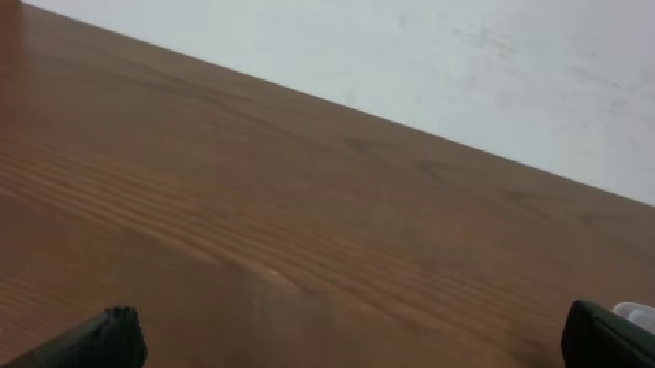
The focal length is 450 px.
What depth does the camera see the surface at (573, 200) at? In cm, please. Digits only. 56.6
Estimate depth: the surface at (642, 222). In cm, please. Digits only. 56.4
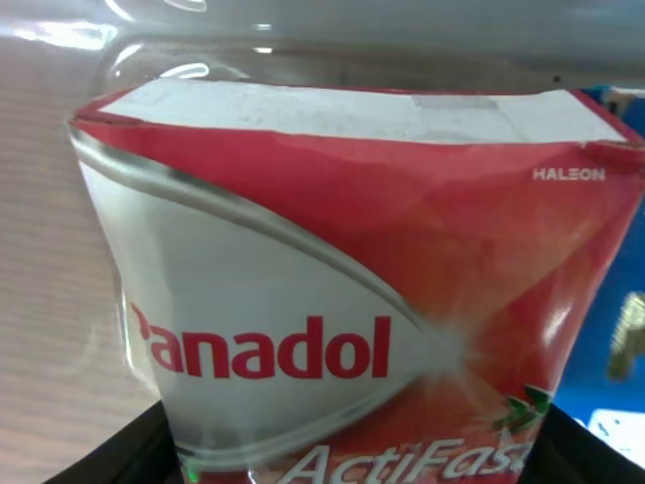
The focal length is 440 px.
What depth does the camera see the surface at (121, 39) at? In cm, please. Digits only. 11.6
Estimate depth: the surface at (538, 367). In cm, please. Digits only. 6.1
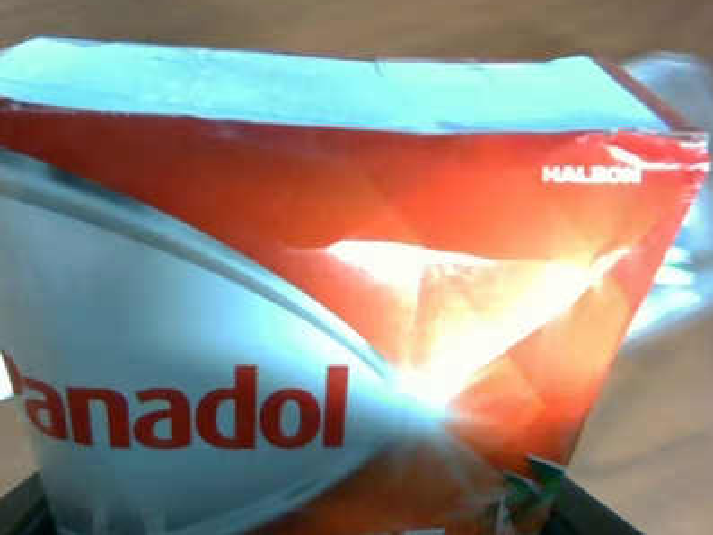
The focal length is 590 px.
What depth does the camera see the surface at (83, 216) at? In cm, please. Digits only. 5.0
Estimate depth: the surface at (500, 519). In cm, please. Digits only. 7.1
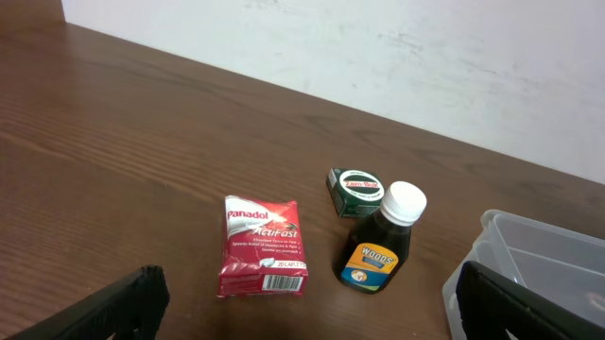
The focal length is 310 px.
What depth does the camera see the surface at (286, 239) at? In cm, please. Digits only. 26.4
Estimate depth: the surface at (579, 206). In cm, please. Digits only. 52.8
